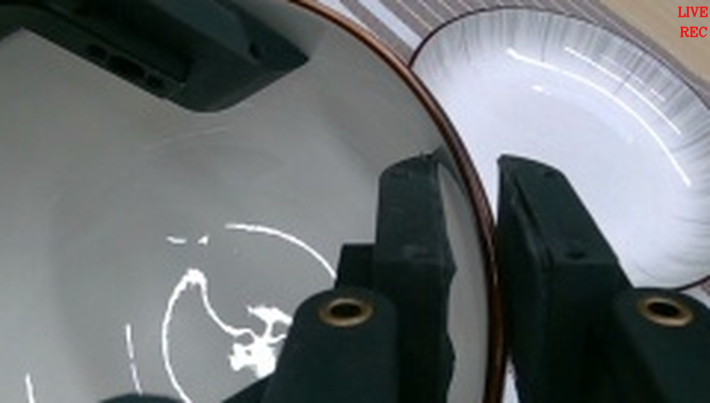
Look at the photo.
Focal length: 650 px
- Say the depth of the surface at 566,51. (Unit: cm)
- 36.6 cm.
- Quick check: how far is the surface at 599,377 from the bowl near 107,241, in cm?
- 12.1 cm.
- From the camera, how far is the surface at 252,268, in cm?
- 15.8 cm.
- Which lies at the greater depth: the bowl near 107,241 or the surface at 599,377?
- The bowl near 107,241.
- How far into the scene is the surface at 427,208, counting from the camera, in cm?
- 8.0 cm.
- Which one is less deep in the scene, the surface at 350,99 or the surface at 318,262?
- The surface at 350,99.
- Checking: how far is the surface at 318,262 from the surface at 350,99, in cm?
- 5.6 cm.
